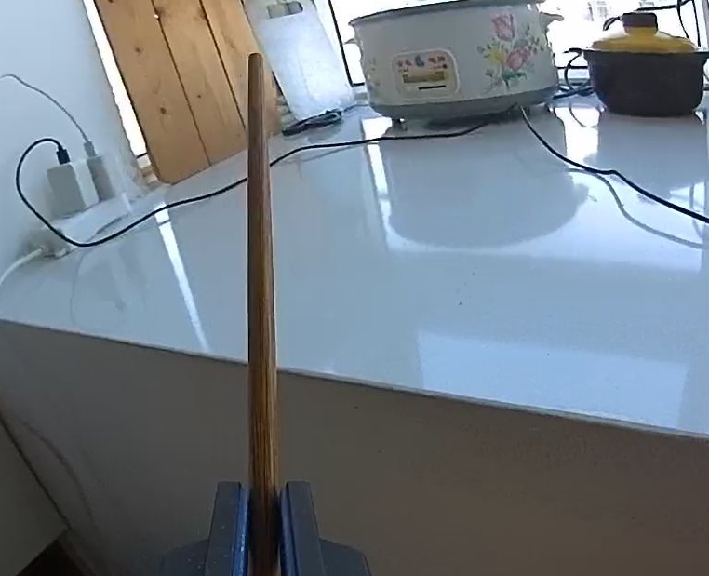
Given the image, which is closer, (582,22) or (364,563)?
(364,563)

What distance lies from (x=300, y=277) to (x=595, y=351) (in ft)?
0.596

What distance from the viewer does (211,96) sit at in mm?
729

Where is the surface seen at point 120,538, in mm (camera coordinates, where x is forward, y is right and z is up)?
(462, -212, -231)

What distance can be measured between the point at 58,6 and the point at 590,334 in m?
0.624

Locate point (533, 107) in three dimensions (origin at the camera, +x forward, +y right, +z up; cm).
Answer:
(69.0, 23.4, 23.3)

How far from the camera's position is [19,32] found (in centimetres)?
49.4

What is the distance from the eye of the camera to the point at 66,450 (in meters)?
0.433

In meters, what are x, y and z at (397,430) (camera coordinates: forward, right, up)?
(0.232, 0.019, -0.058)

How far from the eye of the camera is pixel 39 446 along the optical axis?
18.66 inches

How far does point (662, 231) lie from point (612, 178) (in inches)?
4.21

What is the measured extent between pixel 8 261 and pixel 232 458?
0.374 m

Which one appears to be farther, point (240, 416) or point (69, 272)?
point (69, 272)

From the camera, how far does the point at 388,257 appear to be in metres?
0.344

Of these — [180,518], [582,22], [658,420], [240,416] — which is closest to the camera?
[658,420]

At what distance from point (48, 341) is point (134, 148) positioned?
1.187ft

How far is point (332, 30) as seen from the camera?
94.6 centimetres

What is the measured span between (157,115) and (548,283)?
54.2cm

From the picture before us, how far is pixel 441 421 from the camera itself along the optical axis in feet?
0.717

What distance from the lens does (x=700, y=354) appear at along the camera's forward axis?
0.203 meters

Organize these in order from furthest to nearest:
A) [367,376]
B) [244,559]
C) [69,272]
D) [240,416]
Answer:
[69,272], [240,416], [367,376], [244,559]

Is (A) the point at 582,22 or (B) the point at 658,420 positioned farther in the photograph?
(A) the point at 582,22

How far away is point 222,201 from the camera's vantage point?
1.788 feet
